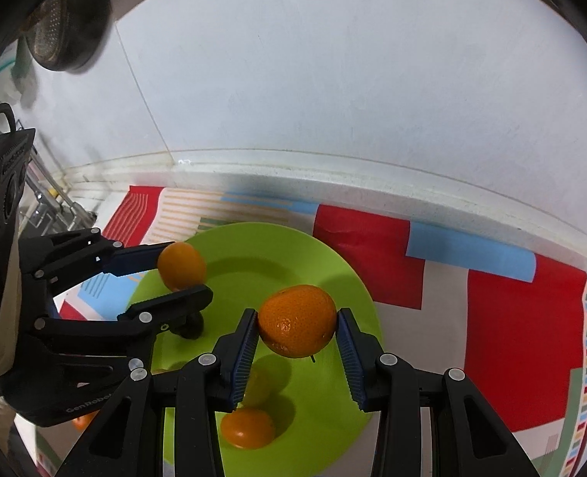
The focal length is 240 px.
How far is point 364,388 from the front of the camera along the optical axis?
0.065 meters

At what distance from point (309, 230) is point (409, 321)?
114 mm

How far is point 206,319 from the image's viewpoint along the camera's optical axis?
17.8cm

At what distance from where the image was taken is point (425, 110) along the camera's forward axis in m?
0.130

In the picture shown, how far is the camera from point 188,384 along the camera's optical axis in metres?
0.060

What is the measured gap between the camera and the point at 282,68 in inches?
5.51

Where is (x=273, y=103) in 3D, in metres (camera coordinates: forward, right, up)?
(0.167, -0.016, 0.108)

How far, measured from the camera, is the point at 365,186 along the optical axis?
0.192 m

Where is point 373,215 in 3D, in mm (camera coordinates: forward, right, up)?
(204, 71, 21)

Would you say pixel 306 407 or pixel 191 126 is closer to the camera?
pixel 306 407

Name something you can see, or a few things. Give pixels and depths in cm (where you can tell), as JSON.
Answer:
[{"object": "striped cloth", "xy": [505, 332]}, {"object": "white wall", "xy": [332, 81], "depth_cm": 13.9}, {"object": "small orange", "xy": [248, 427], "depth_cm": 10.5}]

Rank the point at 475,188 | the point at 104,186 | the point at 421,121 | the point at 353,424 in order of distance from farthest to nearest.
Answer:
the point at 104,186 → the point at 475,188 → the point at 421,121 → the point at 353,424

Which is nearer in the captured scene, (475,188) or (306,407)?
(306,407)

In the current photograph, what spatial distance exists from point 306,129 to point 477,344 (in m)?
0.227

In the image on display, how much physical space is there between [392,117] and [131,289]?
0.959 feet

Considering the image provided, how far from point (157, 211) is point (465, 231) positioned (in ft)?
1.123

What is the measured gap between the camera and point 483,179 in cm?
14.8

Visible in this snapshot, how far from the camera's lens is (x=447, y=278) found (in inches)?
6.84
